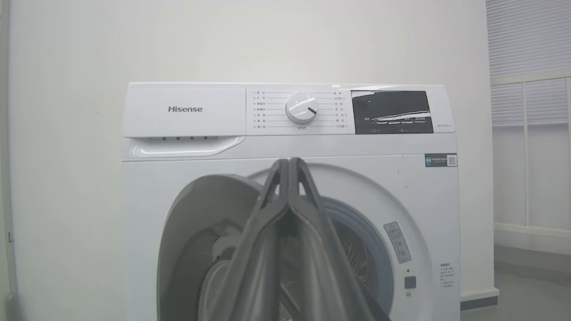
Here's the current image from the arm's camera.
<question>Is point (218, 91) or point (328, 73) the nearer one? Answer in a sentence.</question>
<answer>It's point (218, 91).</answer>
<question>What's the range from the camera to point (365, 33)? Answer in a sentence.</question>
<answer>The depth is 42.4 inches.</answer>
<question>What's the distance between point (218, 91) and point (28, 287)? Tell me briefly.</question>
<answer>Around 44.6 inches.</answer>
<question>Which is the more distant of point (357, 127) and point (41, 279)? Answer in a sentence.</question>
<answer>I'd go with point (41, 279).</answer>
